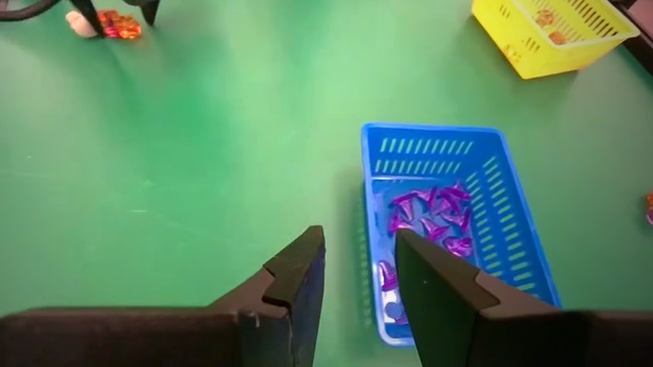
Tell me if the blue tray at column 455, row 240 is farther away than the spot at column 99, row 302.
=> Yes.
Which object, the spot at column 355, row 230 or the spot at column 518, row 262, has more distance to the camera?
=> The spot at column 355, row 230.
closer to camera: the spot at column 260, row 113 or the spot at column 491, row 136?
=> The spot at column 491, row 136.
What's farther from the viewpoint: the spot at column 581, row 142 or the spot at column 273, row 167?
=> The spot at column 581, row 142.
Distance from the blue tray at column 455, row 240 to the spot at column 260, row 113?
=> ~20.9 centimetres.
